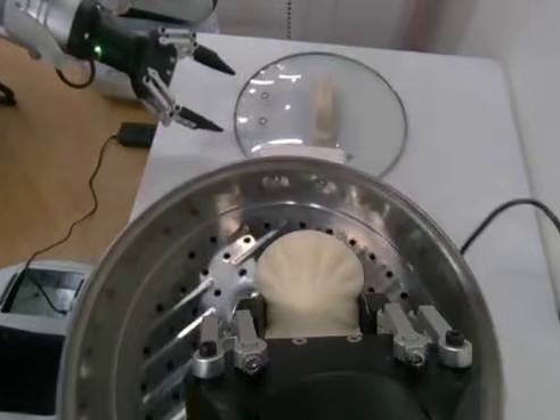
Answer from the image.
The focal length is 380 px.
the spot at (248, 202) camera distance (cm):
37.0
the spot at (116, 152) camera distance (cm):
147.8
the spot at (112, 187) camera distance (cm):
140.6
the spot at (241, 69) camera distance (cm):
66.3
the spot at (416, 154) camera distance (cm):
58.6
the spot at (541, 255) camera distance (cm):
51.7
